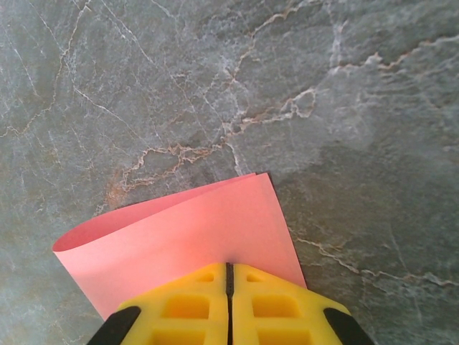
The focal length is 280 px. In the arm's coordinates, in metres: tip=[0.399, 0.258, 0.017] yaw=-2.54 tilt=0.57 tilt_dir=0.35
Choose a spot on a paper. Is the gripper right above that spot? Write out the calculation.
Paper: at (134, 248)
Where the gripper would land: (233, 275)
Gap right in the image ~ -0.037 m
Gap up in the image ~ 0.003 m
Image right, in the arm's axes = (cos(yaw), sin(yaw)) = (cos(-2.54), sin(-2.54)) = (-0.824, -0.566)
Image up, in the arm's axes = (-sin(yaw), cos(yaw)) = (0.566, -0.824)
Move = gap right * image right + gap up * image up = -0.037 * (-0.824, -0.566) + 0.003 * (0.566, -0.824) = (0.032, 0.018) m
New position = tip + move = (0.399, 0.258) + (0.032, 0.018) = (0.431, 0.276) m
Distance to move = sqrt(0.032**2 + 0.018**2) = 0.037 m
Lined up (within 0.02 m)? 0.037 >= 0.02, so no
